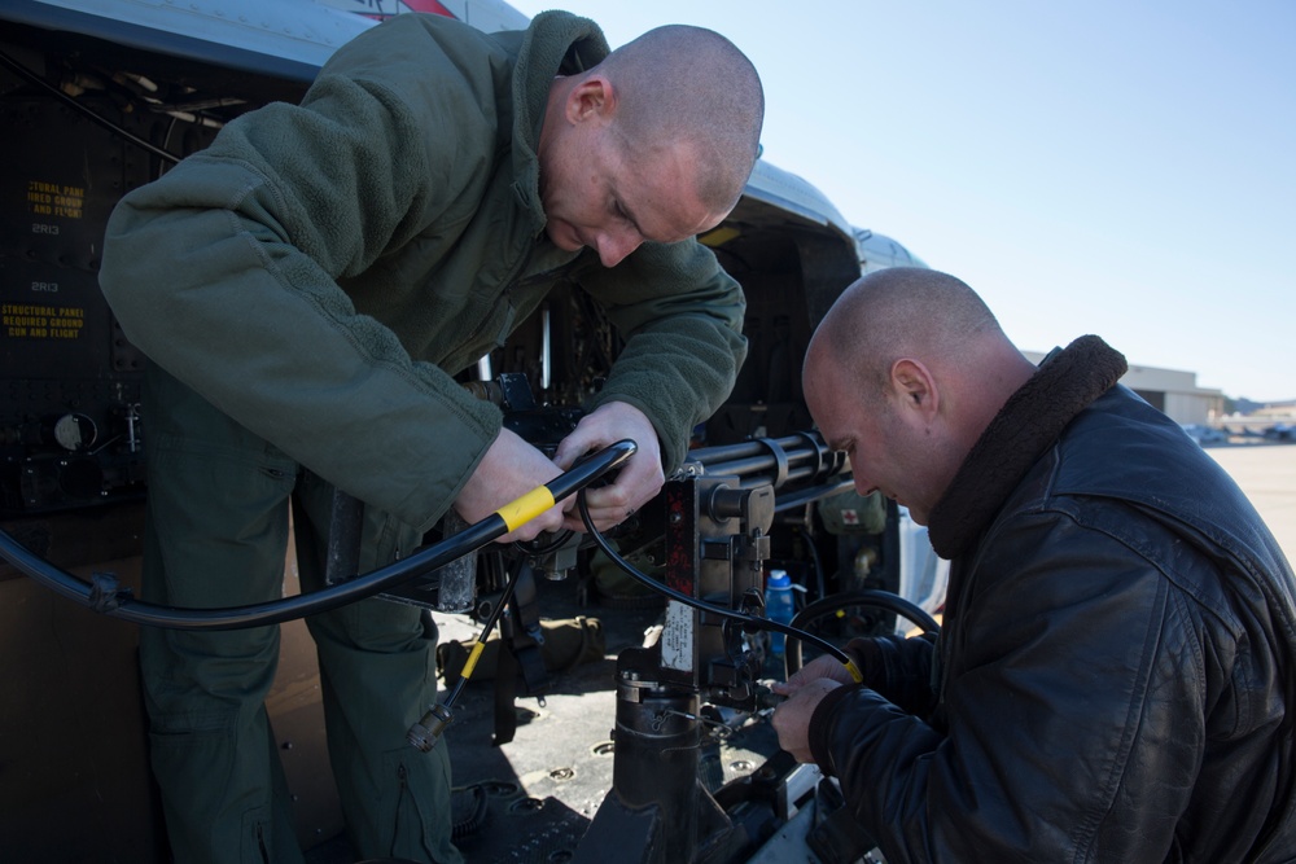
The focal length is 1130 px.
Tell me how far into the scene the fur collar on jacket at pixel (1021, 439) sits, measured from the camera.
Options: 2.2 m | 0.7 m | 1.2 m | 3.8 m
Answer: 1.2 m
